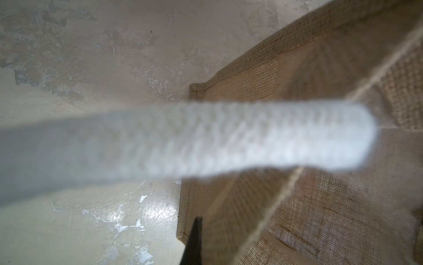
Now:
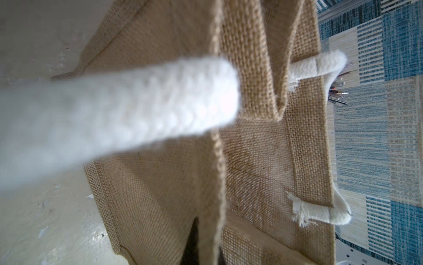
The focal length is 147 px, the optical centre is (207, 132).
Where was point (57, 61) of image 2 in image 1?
[183, 69]
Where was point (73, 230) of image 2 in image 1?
[160, 206]
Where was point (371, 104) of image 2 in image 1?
out of view
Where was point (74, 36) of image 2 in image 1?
[198, 51]
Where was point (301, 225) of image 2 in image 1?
out of view
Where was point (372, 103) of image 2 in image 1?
out of view
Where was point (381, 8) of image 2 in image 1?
out of view
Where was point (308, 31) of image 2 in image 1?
out of view
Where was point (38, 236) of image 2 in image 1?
[139, 201]
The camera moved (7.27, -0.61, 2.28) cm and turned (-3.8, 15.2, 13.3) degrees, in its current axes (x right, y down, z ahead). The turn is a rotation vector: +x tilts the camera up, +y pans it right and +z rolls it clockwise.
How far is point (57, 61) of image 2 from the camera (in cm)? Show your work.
Same point in image 1: (183, 69)
Lens distortion: small, but non-square pixels can throw off triangulation
Depth by eye ~ 19.2 cm
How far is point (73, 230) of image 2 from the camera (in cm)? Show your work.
Same point in image 1: (160, 206)
Lens distortion: small, but non-square pixels can throw off triangulation
Depth by eye ~ 20.6 cm
